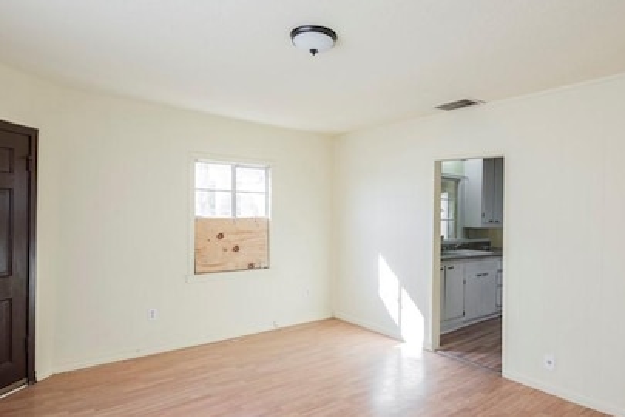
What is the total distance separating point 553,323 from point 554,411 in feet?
2.25

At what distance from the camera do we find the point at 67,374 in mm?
3655

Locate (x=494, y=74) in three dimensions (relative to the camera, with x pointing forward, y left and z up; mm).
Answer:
(2978, -1384, 1003)

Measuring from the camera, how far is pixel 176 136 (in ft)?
14.3

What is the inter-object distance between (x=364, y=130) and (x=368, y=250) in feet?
5.10

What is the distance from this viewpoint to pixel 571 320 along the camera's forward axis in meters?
3.10

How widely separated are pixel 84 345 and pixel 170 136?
2179 mm

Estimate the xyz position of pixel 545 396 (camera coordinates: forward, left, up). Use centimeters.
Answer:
(315, -193, -154)

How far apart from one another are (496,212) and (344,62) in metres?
3.78

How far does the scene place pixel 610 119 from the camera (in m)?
2.90

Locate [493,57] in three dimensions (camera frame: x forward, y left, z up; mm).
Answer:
(2659, -1223, 1008)

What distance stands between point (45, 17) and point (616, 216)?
393 cm

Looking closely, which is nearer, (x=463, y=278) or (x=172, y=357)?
(x=172, y=357)

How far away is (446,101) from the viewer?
3718 millimetres

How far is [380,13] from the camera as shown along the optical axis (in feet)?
6.96

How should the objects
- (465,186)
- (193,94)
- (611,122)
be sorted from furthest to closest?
1. (465,186)
2. (193,94)
3. (611,122)

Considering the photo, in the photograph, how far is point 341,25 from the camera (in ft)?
7.45

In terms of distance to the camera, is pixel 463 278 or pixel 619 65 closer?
pixel 619 65

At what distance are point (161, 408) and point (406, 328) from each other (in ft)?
8.92

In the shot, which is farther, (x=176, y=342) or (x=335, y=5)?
(x=176, y=342)

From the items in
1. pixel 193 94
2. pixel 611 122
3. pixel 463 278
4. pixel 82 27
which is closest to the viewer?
pixel 82 27

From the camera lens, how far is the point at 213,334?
4587mm

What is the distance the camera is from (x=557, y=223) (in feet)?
10.5
